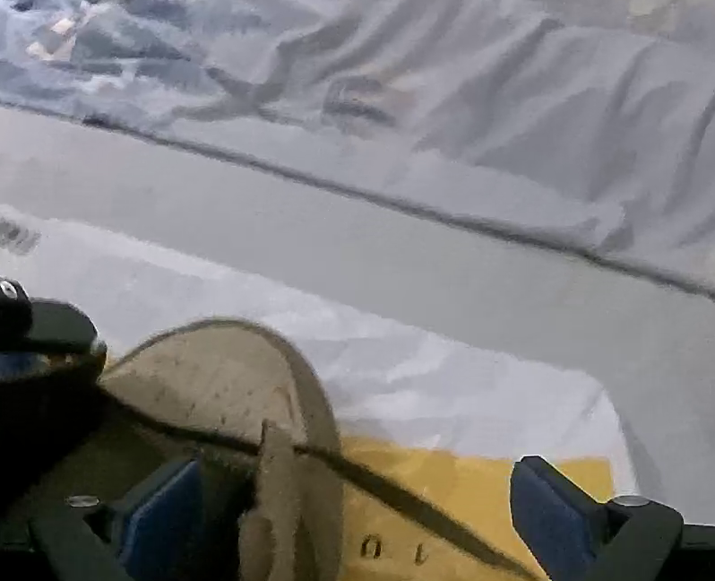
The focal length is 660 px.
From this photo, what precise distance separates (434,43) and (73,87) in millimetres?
422

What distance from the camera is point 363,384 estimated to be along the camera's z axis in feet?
0.994

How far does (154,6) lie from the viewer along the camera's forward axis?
770 millimetres

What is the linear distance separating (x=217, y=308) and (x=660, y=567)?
0.271 metres

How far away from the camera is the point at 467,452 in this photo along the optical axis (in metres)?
0.275

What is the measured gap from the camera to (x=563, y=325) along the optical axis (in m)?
0.451

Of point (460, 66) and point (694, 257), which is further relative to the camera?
point (460, 66)

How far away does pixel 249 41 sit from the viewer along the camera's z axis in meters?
0.734

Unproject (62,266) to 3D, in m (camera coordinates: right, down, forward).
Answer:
(-0.147, -0.013, 0.314)

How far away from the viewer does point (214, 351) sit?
0.242 metres

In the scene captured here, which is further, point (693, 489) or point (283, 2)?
point (283, 2)

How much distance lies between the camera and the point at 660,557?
7.6 cm

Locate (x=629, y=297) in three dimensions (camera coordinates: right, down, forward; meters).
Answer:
(0.225, 0.005, 0.525)

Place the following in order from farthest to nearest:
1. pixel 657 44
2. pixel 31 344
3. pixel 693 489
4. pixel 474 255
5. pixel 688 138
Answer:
pixel 657 44
pixel 688 138
pixel 474 255
pixel 693 489
pixel 31 344

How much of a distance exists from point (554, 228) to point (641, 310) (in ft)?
0.385

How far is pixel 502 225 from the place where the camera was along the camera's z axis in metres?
0.574

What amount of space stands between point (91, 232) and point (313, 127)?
0.375 meters

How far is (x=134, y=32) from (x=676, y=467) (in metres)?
0.714

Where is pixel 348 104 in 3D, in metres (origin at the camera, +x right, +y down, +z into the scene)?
(-0.009, -0.205, 0.722)

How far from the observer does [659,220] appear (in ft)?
2.248

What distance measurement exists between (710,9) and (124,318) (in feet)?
3.730

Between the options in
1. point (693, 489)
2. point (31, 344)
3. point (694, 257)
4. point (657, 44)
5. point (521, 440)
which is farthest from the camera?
point (657, 44)

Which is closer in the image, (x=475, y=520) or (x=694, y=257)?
(x=475, y=520)
